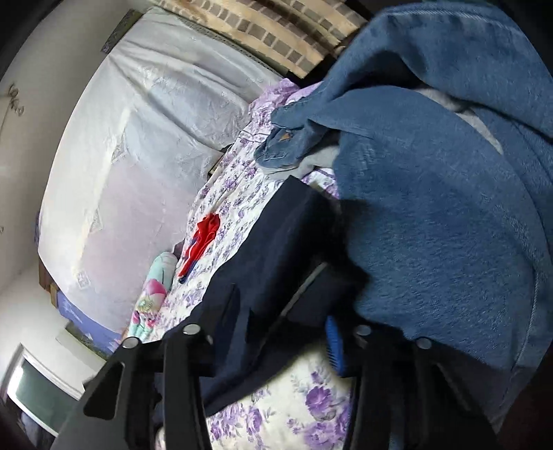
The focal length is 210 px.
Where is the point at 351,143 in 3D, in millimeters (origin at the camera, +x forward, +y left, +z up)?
(111, -43, 53)

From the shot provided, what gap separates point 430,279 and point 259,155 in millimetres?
421

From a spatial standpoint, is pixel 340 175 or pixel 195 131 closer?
pixel 340 175

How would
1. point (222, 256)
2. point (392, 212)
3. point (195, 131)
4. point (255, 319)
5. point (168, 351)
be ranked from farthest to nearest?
1. point (195, 131)
2. point (222, 256)
3. point (255, 319)
4. point (392, 212)
5. point (168, 351)

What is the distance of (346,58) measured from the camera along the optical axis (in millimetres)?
111

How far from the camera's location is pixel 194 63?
68.0 centimetres

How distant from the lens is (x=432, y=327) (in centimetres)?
6.1

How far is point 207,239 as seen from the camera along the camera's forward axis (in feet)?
2.18

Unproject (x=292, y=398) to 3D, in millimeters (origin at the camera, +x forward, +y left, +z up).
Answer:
(92, -8, -89)

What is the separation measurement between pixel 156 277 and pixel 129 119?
779 millimetres

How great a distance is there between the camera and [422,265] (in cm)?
6.8

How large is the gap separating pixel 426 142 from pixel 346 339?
0.09 m

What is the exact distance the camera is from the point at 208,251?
58.1 centimetres

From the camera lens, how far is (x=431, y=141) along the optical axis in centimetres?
6.8

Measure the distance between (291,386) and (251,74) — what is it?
1033 mm

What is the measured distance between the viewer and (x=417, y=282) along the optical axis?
68mm
